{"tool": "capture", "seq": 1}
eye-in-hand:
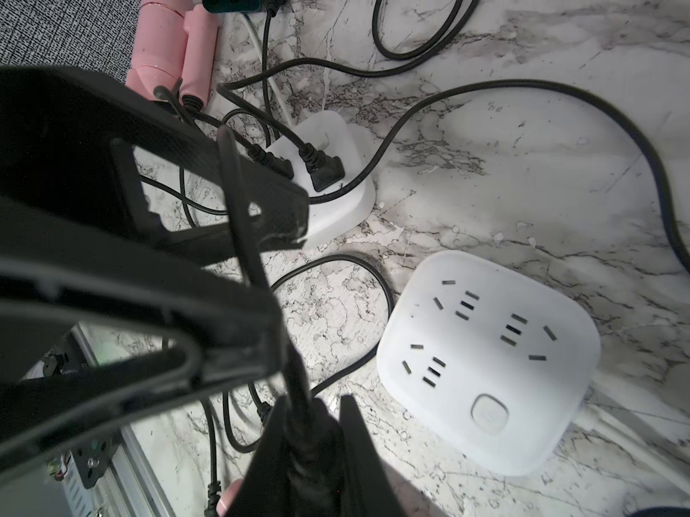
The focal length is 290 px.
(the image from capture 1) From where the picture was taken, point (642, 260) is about 7.1 in away.
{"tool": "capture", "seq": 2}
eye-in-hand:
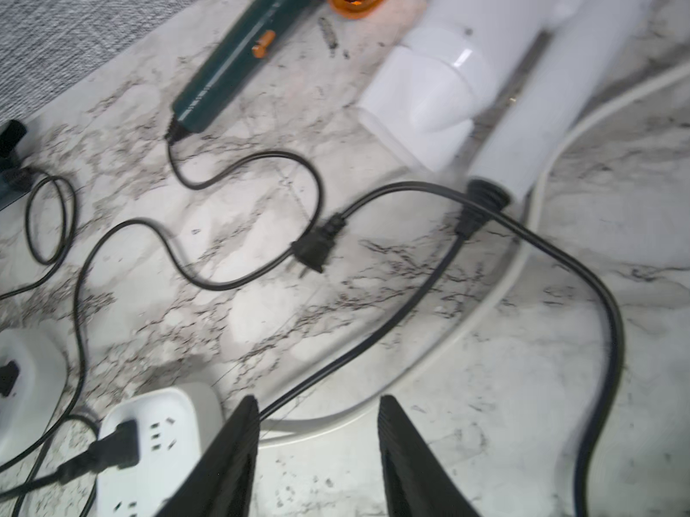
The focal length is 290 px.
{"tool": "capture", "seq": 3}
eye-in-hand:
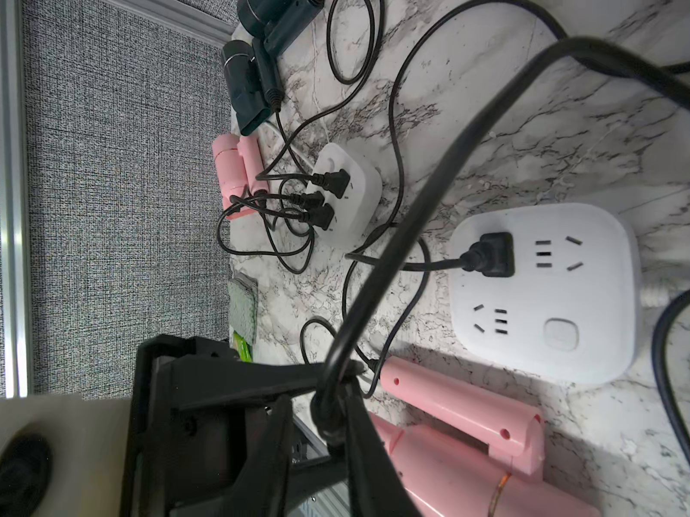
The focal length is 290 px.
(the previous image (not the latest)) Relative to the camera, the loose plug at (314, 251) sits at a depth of 7.9 in.
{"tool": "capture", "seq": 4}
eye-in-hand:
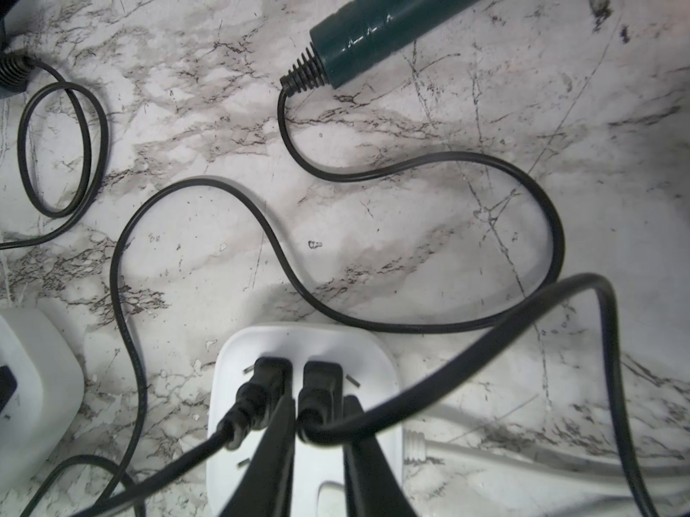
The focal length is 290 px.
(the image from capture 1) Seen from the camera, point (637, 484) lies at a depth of 6.5 in.
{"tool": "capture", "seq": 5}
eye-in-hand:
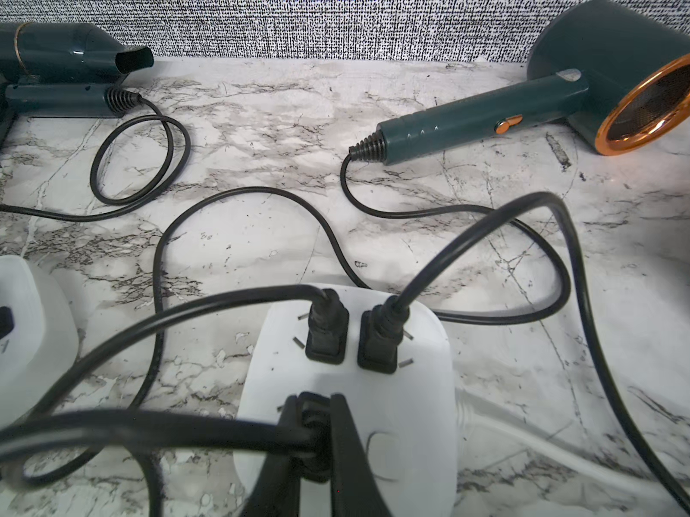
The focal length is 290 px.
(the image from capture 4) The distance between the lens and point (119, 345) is 7.6 in.
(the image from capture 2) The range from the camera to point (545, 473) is 6.3 in.
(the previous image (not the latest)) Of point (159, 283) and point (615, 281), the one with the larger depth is point (159, 283).
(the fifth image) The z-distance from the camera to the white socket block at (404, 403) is 4.8 in.
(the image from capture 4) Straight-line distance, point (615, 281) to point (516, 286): 1.7 in.
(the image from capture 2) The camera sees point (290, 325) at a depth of 8.5 in.
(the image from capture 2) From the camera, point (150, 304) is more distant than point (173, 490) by 3.0 in.
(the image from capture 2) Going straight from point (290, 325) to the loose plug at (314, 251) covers 2.3 in.
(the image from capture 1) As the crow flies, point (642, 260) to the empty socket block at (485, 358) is 4.0 in.
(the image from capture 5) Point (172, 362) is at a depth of 6.6 in.
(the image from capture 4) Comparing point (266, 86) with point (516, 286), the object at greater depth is point (266, 86).
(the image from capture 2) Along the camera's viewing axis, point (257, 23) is 9.3 in out.
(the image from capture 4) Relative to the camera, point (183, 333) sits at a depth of 7.4 in.
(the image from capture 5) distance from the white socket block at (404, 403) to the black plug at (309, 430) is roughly 2.2 in
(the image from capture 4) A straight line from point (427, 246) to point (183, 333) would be 6.5 in long.
